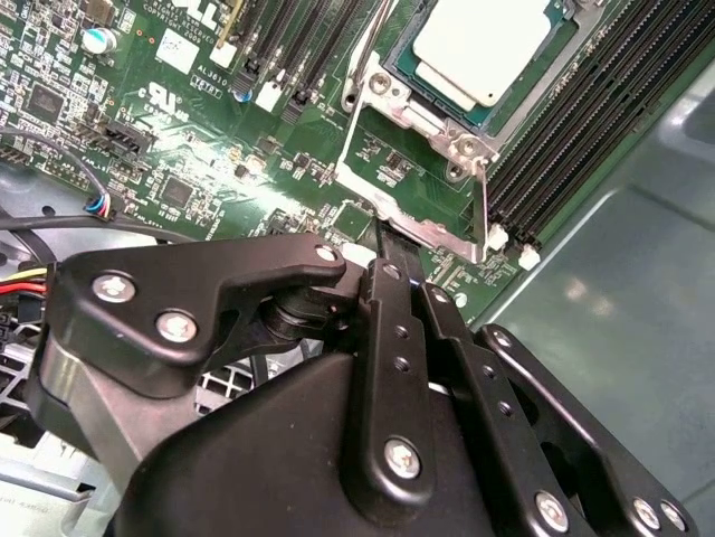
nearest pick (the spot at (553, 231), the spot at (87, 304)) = spot at (87, 304)
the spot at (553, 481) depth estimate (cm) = 7.4
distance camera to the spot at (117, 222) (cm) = 19.1
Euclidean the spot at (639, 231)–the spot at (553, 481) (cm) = 14.3
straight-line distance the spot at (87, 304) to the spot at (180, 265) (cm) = 2.1
